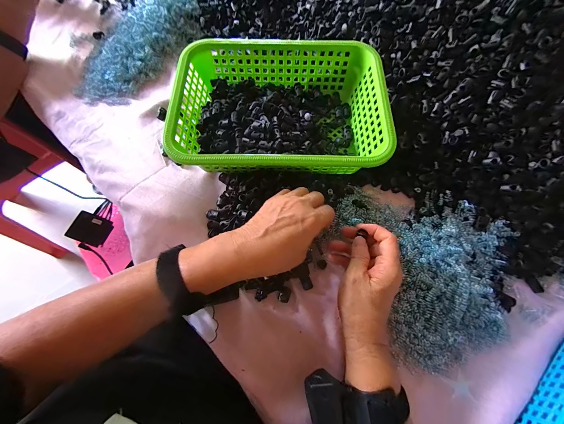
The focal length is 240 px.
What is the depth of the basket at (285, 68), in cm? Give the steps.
Endpoints: (168, 103), (391, 109)
True size: about 34.0 cm
Size in the image = sqrt((391 - 168)^2 + (109 - 103)^2) = 223 px
Distance = focal length * true size / size in the image = 240 * 34.0 / 223 = 36.6 cm
